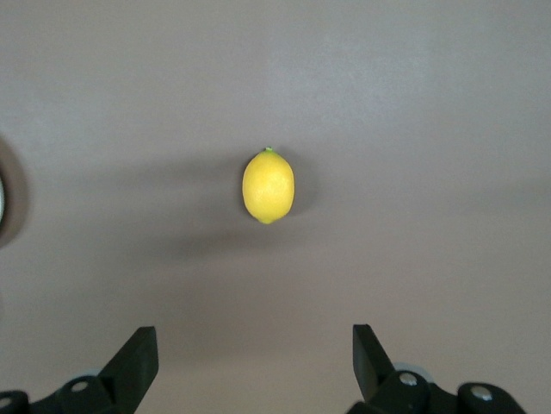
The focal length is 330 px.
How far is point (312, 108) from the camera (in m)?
0.423
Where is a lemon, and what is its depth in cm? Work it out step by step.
Pixel: (269, 178)
Opposite edges: (247, 166), (289, 208)
Apparent size = √((289 - 247)² + (208 - 166)²) = 59 px
Actual size ≈ 7.2 cm
Depth = focal length × actual size / apparent size = 330 × 7.2 / 59 = 40.3 cm
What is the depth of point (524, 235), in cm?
45.7
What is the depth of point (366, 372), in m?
0.126
